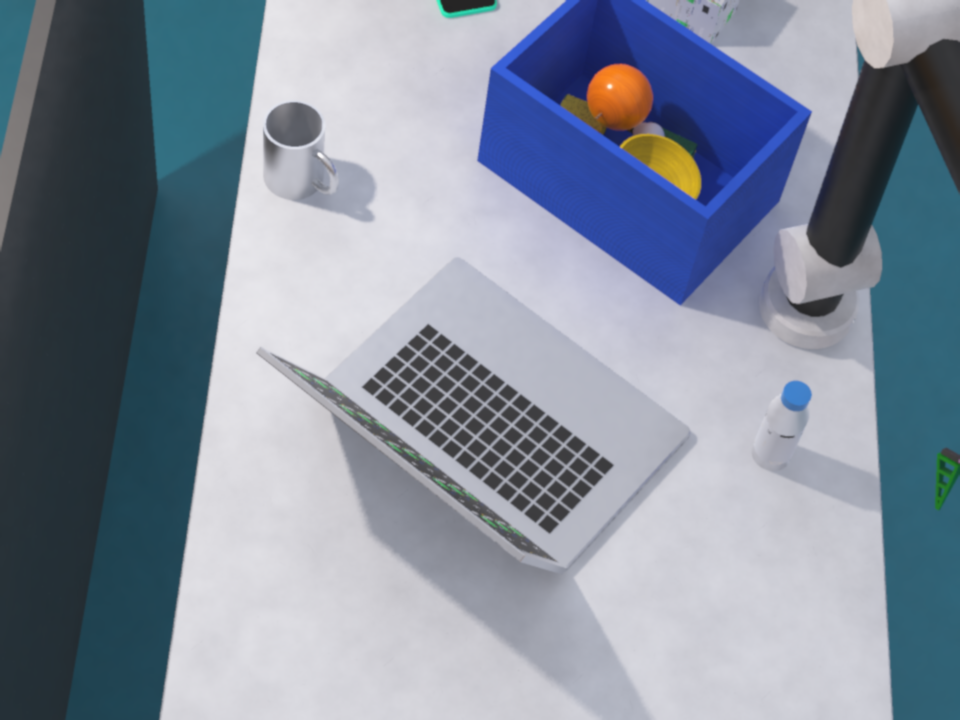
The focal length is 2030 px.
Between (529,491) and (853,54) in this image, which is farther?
(853,54)

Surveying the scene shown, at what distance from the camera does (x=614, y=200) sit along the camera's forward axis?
2.26 metres

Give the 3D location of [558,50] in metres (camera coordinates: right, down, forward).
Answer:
(0.091, -0.358, 2.353)

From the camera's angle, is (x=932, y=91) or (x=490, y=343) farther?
(x=490, y=343)

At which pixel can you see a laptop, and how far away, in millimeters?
(499, 416), 2198 millimeters

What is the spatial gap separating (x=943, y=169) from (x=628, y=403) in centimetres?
132.6

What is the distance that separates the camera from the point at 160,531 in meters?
2.88

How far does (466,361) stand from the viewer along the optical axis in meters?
2.23

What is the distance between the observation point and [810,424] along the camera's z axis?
2.24m

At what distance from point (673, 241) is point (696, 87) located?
21.7 cm

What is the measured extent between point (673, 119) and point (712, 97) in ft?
0.28

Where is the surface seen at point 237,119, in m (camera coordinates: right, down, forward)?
(-0.390, -0.387, 3.270)

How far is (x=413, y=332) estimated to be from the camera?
224.4 centimetres

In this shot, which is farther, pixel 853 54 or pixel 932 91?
pixel 853 54

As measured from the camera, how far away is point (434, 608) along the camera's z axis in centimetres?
208.6

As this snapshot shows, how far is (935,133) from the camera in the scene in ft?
6.33

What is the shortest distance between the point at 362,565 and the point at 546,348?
0.33 meters

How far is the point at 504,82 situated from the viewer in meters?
2.25
